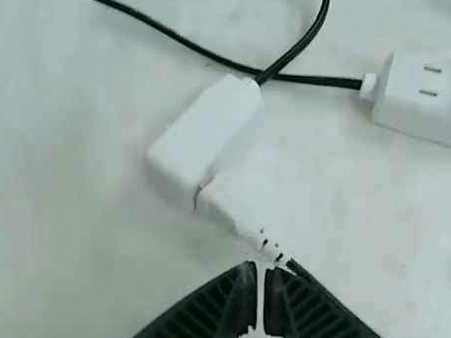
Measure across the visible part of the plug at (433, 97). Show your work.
True span ≈ 3.2 cm
Opposite edges: (423, 139), (443, 59)
Apparent span = √((443 − 423)² + (139 − 59)²) = 82 px
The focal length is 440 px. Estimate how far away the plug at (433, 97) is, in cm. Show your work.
Depth = focal length × true span ÷ apparent span = 440 × 3.2 ÷ 82 = 17.2 cm
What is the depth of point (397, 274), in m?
0.171
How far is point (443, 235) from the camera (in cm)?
17.7
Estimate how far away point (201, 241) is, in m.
0.171
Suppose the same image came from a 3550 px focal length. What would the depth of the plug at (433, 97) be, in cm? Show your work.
Depth = focal length × true span ÷ apparent span = 3550 × 3.2 ÷ 82 = 138.5 cm
